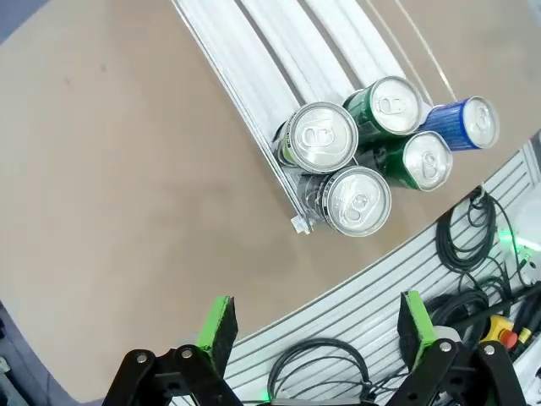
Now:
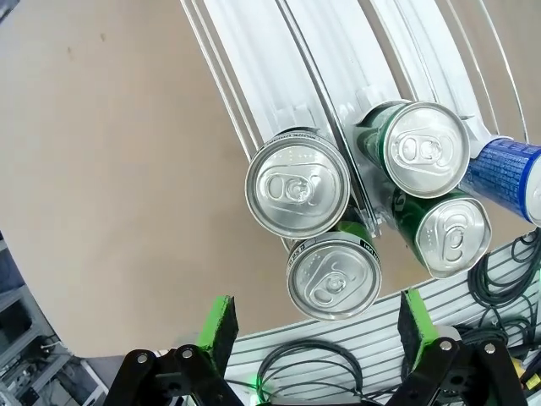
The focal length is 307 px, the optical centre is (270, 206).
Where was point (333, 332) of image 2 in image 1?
[332, 326]
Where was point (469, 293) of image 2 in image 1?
[442, 264]
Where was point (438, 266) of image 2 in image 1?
[423, 182]
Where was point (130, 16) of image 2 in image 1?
[130, 49]
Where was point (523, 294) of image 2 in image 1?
[489, 256]
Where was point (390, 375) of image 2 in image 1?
[392, 359]
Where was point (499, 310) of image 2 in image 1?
[472, 274]
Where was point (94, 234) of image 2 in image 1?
[101, 255]
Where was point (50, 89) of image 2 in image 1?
[49, 119]
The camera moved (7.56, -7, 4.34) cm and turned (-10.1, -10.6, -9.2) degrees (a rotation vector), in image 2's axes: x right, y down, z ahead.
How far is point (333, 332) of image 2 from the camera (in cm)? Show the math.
In image 1: (332, 326)
Lens distortion: too large to triangulate
Estimated depth: about 52.4 cm
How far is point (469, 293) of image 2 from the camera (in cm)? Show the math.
In image 1: (442, 264)
Lens distortion: too large to triangulate
Estimated depth: about 46.5 cm
